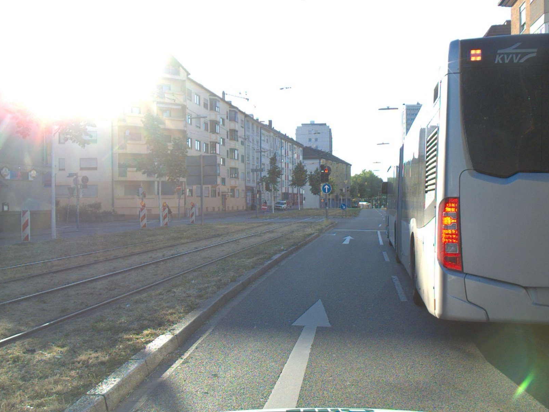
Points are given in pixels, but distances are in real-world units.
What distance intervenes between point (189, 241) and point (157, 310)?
49.3ft

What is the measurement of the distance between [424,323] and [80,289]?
6077 mm

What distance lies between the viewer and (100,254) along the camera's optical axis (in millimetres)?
16981

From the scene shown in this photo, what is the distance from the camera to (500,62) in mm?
5101

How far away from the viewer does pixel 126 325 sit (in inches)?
258

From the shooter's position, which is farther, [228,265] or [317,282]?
[228,265]

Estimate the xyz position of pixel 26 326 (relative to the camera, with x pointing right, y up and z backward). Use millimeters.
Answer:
(-3054, -1412, -6987)

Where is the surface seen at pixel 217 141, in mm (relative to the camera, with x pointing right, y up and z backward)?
(-7784, 8329, -75692)

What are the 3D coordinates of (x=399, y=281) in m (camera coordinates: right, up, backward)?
(2.47, -1.42, -10.85)

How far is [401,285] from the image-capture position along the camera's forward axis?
33.7 ft

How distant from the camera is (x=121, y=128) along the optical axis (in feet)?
201

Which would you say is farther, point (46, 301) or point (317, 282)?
point (317, 282)

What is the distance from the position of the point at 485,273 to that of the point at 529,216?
25.6 inches

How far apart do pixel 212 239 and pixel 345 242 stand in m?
5.66

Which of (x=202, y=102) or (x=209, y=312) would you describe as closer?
(x=209, y=312)

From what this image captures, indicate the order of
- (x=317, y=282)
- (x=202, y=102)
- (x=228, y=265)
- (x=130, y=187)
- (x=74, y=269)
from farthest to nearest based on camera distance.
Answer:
(x=202, y=102)
(x=130, y=187)
(x=74, y=269)
(x=228, y=265)
(x=317, y=282)

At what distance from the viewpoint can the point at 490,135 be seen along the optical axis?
5.09 metres

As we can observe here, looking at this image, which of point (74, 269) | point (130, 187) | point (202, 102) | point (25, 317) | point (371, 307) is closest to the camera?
point (25, 317)

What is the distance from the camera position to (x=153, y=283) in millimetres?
10555

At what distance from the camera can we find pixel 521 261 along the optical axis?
16.6 ft

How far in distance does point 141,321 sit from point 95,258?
9.45 m

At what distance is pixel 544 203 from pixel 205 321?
13.6 ft

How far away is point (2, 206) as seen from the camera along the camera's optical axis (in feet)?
110
